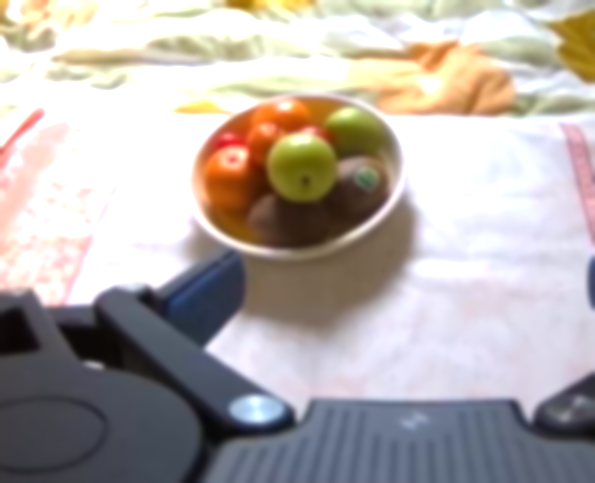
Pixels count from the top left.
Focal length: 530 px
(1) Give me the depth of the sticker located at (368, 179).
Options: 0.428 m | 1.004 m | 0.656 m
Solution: 0.428 m
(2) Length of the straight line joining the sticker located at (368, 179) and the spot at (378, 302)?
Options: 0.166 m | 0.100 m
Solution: 0.100 m
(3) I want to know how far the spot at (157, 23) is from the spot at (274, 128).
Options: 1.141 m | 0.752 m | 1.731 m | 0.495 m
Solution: 0.752 m
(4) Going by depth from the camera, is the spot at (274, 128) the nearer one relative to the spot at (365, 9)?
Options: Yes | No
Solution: Yes
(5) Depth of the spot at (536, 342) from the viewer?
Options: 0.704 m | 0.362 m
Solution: 0.362 m
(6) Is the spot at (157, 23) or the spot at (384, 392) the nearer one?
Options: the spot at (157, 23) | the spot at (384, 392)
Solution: the spot at (384, 392)
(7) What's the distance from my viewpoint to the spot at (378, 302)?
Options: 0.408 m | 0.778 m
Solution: 0.408 m
